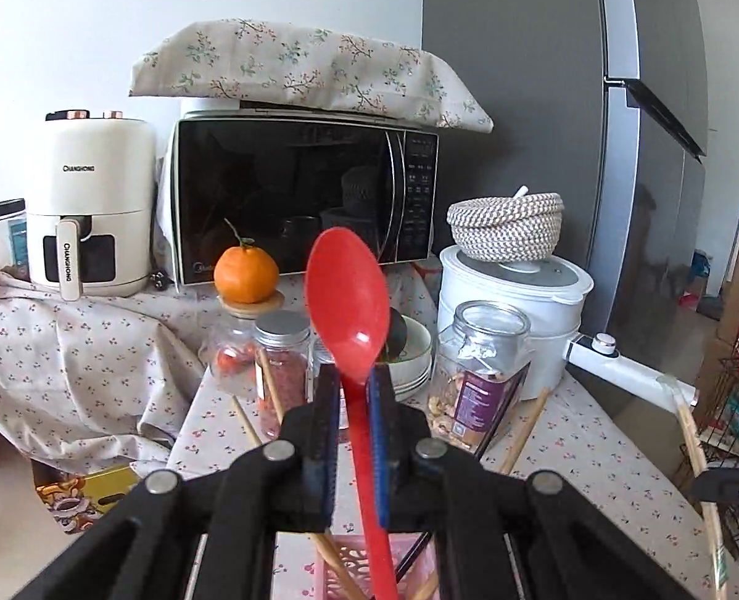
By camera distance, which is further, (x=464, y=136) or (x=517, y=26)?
(x=464, y=136)

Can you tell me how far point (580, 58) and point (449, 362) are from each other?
0.586 m

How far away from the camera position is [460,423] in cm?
40.2

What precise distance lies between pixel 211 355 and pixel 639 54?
0.821 meters

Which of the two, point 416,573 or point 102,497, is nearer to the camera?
point 416,573

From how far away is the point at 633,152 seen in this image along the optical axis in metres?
0.475

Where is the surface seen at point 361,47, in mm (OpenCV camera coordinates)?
(-9, -381, 483)

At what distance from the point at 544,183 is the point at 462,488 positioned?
0.705m

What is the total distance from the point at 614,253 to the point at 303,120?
1.800 feet

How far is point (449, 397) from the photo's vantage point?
16.31 inches

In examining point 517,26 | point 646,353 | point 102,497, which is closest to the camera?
point 102,497

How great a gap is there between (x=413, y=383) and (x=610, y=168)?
48.2 cm

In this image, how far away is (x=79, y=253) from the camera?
40.5cm

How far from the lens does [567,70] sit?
53.2cm

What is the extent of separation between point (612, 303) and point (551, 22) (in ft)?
1.773

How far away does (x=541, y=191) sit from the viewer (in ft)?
2.150

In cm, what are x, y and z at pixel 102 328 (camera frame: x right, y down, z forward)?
(-39.3, 4.7, 46.1)

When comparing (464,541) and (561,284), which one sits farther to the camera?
(561,284)

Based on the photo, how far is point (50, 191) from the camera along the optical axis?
394 mm

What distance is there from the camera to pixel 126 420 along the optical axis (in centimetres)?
52.4

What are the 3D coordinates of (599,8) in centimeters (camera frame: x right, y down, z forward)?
(42.0, -50.6, 42.8)

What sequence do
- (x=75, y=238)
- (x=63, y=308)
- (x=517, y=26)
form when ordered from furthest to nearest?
(x=517, y=26)
(x=63, y=308)
(x=75, y=238)

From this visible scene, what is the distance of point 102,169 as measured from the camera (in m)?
0.428
